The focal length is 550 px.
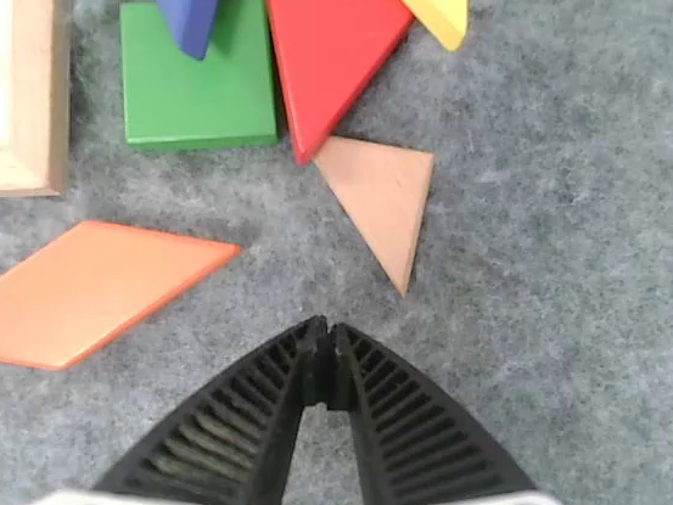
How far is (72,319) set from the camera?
0.404ft

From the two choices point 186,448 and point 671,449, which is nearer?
point 186,448

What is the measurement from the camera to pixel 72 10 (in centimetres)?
13.3

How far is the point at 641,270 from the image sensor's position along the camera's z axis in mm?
131

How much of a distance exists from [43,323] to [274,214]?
5.5 centimetres

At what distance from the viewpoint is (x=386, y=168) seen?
126mm

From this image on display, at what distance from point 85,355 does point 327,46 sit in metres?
0.088

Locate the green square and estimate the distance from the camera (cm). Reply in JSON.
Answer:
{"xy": [200, 76], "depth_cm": 12.6}

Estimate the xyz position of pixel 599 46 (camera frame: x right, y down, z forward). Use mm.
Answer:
(64, -50, 133)

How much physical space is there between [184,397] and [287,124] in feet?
0.223

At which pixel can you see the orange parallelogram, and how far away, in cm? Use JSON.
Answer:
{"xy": [83, 289], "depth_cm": 12.3}

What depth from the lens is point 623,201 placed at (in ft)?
0.433

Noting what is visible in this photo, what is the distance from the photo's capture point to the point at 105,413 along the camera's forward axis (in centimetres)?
12.8

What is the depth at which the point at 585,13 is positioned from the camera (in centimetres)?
13.3

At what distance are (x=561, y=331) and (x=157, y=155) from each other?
103 millimetres

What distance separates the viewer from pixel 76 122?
13.1 cm

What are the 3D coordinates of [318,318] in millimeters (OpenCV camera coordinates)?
(-4, 15, 123)

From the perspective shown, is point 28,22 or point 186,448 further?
point 28,22
